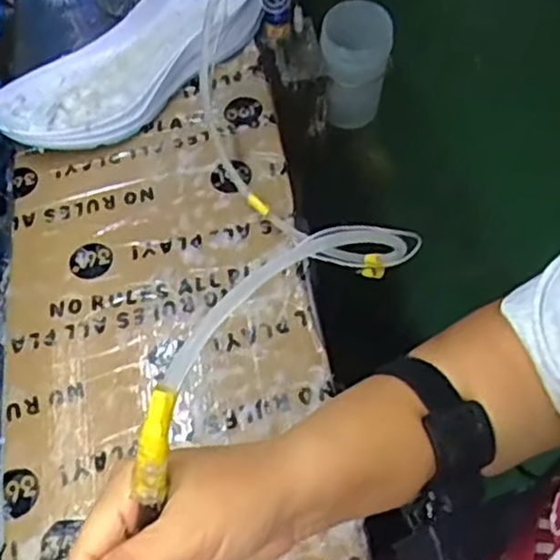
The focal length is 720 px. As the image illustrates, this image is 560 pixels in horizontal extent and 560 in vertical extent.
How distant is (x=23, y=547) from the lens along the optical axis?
18.12 inches

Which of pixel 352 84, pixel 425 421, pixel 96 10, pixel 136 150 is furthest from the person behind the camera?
pixel 352 84

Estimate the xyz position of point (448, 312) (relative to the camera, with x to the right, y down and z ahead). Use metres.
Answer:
(0.348, 0.067, 1.514)

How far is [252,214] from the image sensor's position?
0.576m

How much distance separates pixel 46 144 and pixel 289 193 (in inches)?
8.12

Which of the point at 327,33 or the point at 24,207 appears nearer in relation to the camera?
the point at 24,207

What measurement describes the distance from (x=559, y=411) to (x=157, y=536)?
0.727ft

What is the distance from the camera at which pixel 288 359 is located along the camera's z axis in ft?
1.689

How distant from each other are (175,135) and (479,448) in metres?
0.391

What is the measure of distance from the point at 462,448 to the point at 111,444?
9.58 inches

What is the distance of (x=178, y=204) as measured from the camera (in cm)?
59.3

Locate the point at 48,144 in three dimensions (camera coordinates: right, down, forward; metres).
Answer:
(-0.193, -0.113, 0.590)

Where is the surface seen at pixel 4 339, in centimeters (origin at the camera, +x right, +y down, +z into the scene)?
(-21.0, 4.5, 53.9)

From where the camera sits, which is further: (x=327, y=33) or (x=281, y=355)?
(x=327, y=33)

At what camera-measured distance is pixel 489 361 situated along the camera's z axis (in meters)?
0.386

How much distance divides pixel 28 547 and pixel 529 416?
31.9 cm

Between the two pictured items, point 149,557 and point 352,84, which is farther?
point 352,84

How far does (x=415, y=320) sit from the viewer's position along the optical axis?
1.488 metres

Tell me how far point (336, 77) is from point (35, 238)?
1.269ft

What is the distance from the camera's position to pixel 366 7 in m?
0.763

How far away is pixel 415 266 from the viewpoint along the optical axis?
1.401 metres

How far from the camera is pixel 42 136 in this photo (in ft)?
1.925

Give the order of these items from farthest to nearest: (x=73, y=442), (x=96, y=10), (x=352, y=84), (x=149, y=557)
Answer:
(x=352, y=84), (x=96, y=10), (x=73, y=442), (x=149, y=557)
